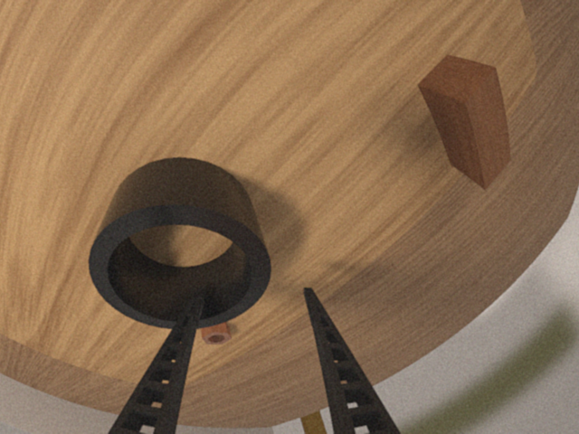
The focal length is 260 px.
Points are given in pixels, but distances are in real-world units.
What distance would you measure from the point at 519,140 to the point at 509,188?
7.1 cm

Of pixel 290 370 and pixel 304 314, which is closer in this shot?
pixel 304 314

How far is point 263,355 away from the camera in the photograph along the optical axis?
31.0 cm

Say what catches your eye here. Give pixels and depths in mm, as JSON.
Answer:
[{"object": "nut", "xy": [216, 330], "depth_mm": 223}, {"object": "block", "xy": [469, 117], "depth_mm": 122}]

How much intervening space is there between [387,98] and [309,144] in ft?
0.196

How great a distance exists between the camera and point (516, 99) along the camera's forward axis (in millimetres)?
181

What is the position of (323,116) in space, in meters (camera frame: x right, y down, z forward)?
(0.021, -0.058, 0.144)

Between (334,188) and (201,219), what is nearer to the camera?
(201,219)

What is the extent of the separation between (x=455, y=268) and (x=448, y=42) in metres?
0.306

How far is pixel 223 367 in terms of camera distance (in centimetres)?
30.7

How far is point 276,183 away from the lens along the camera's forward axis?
0.162 metres

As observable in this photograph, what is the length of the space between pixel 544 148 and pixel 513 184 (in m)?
0.092

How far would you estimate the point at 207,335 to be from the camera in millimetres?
222

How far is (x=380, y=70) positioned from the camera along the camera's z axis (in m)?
0.136

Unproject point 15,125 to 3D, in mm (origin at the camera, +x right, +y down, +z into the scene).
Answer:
(-150, -53, 83)

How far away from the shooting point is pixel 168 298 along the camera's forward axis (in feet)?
0.501

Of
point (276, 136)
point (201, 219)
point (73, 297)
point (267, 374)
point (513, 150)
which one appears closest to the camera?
point (201, 219)

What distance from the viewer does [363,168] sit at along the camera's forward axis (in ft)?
0.574
